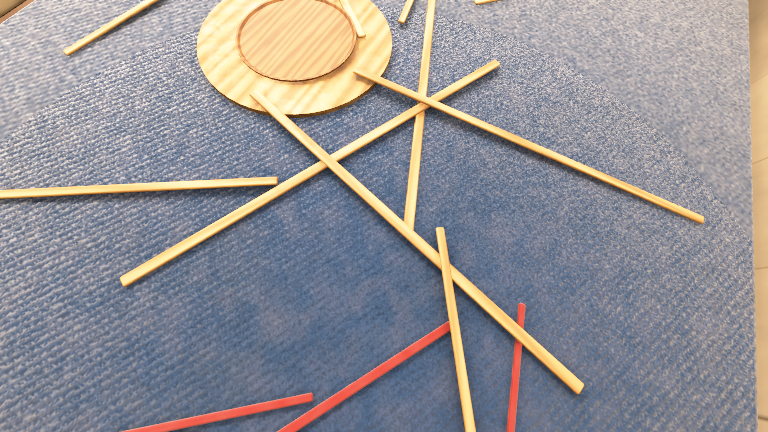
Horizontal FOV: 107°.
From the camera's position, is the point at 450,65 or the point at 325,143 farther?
the point at 450,65

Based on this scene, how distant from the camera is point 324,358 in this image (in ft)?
1.31

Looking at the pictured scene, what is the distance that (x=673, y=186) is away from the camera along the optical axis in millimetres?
536

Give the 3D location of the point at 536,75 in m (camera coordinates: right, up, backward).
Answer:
(0.330, 0.304, -0.616)

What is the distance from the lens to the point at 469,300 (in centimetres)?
43.9

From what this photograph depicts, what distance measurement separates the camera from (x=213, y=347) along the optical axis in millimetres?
396

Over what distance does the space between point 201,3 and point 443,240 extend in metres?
0.74

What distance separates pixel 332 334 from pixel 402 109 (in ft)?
1.39

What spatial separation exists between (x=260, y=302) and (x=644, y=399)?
0.57 meters

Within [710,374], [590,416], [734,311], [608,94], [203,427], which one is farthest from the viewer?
[608,94]

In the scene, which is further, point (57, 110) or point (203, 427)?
point (57, 110)

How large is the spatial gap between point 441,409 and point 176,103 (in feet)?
2.24

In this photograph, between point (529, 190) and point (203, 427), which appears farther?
point (529, 190)

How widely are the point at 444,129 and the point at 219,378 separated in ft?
1.77

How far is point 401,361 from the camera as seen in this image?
39.8 cm

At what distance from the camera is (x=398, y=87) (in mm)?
555

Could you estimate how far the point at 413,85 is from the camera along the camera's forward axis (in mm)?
586

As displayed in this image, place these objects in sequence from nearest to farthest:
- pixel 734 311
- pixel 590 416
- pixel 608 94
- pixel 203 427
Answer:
pixel 203 427 < pixel 590 416 < pixel 734 311 < pixel 608 94

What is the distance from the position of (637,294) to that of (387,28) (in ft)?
2.27

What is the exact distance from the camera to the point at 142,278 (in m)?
0.42

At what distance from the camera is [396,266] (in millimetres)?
451

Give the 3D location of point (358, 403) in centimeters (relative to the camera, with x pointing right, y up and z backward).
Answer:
(-3.4, -25.2, -38.2)

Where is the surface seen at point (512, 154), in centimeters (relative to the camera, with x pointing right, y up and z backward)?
(24.3, 11.7, -54.0)
